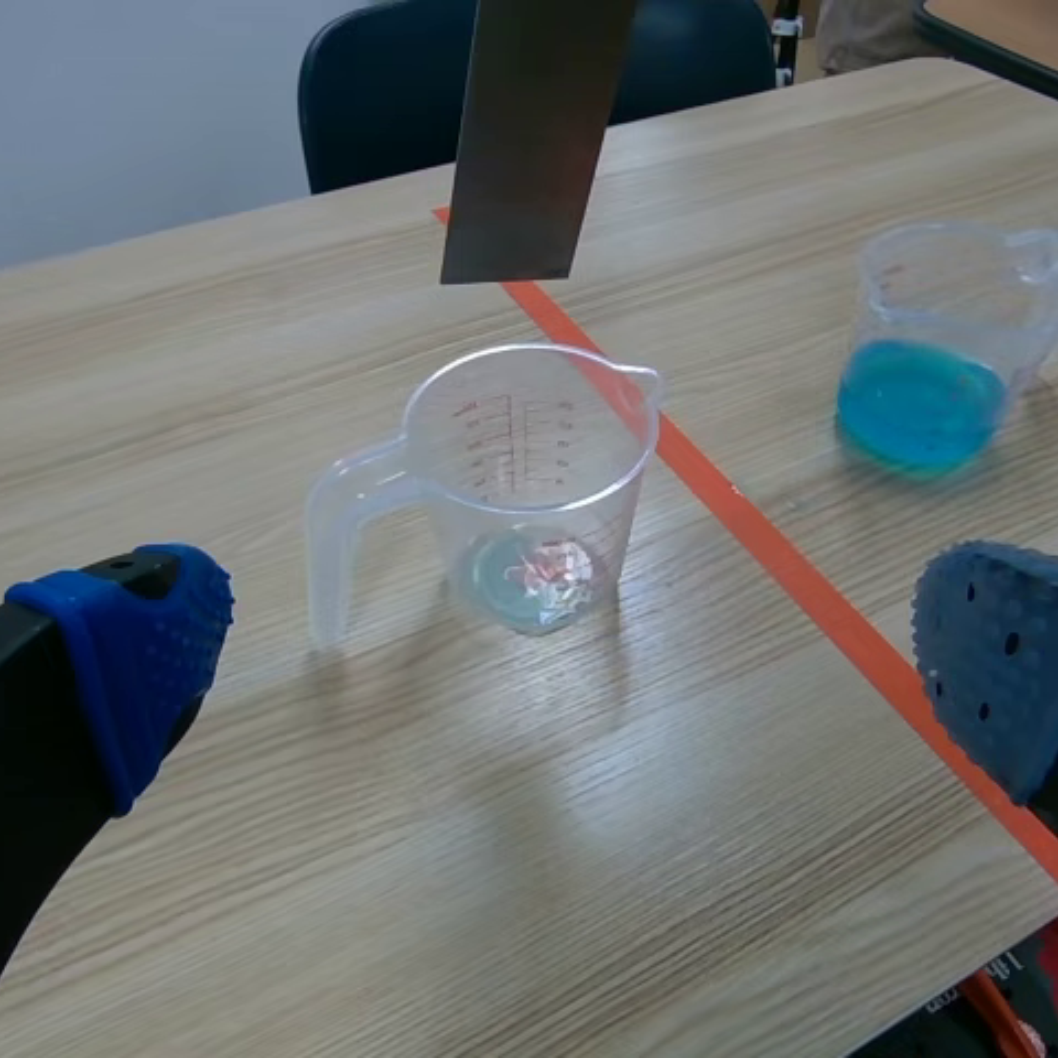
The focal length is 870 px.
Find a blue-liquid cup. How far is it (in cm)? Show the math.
Pixel: (935, 358)
Opposite edges: (946, 469), (987, 228)
Size in the image = sqrt((987 - 946)^2 + (469 - 228)^2) = 244 px
Actual size: about 11.6 cm
Distance = focal length * actual size / size in the image = 870 * 11.6 / 244 = 41.4 cm
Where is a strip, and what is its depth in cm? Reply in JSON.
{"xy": [790, 567], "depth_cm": 38.0}
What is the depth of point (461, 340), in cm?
50.5
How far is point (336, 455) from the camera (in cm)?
43.8
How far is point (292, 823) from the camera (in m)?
0.306
